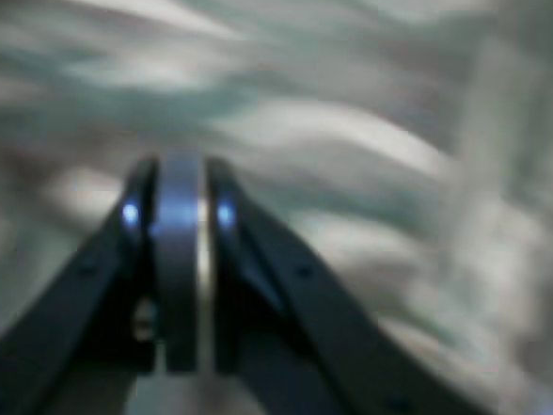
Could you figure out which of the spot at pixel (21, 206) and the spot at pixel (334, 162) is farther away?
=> the spot at pixel (334, 162)
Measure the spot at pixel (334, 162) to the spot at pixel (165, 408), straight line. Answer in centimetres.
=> 9.6 centimetres
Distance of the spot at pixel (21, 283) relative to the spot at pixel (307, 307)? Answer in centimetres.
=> 10.2 centimetres
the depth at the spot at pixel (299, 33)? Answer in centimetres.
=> 16.5 centimetres
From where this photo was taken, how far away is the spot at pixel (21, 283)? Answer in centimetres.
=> 14.1 centimetres
